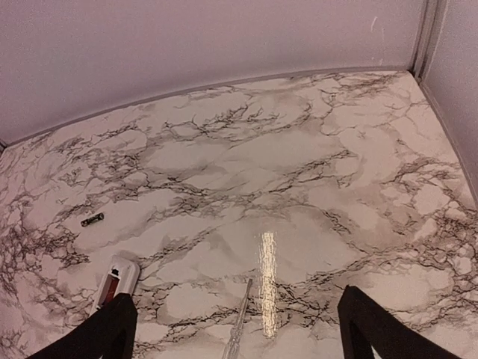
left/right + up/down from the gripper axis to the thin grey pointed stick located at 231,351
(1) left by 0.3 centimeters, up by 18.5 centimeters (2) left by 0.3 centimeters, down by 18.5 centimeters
(2)
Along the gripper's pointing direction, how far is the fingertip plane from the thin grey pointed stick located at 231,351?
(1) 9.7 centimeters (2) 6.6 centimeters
(2)
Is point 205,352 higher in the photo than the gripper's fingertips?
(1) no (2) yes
(1)
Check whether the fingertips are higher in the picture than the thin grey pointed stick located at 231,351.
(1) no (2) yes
(2)
